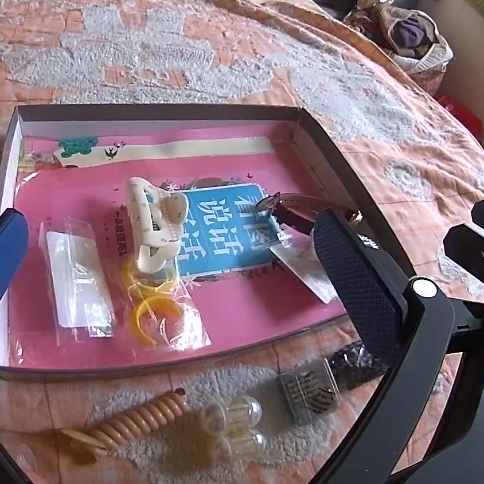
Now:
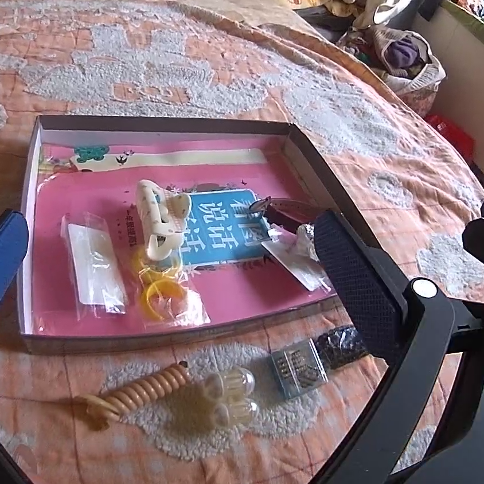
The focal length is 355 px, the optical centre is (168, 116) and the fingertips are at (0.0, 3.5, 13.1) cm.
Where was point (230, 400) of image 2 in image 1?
[233, 434]
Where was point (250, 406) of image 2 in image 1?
[255, 439]
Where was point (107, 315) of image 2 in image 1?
[91, 340]
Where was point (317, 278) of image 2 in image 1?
[331, 287]
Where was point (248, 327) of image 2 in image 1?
[255, 349]
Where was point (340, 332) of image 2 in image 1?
[357, 347]
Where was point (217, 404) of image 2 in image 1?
[219, 437]
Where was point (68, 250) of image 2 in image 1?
[47, 263]
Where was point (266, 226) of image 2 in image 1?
[275, 226]
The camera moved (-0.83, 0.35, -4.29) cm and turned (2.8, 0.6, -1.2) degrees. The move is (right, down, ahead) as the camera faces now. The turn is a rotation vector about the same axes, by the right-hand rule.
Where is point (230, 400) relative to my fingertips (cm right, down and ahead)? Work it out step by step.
Same point in image 1: (233, 434)
Lens distortion: too large to triangulate
Depth by eye ~ 16.8 cm
Right of the camera ~ 4.0 cm
Down from the camera ~ 17.9 cm
From the fingertips = (right, down, depth) - fingertips = (4.0, 17.9, 16.8) - (0.0, 3.5, 13.1) = (4.0, 14.4, 3.7) cm
If I closed now, would that point be between the fingertips? no
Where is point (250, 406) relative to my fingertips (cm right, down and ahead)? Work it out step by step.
Same point in image 1: (255, 439)
Lens distortion: too large to triangulate
Depth by eye ~ 16.6 cm
Right of the camera ~ 5.3 cm
Down from the camera ~ 18.6 cm
From the fingertips = (right, down, depth) - fingertips = (5.3, 18.6, 16.6) - (0.0, 3.5, 13.1) = (5.3, 15.1, 3.5) cm
If I closed now, would that point be between the fingertips? no
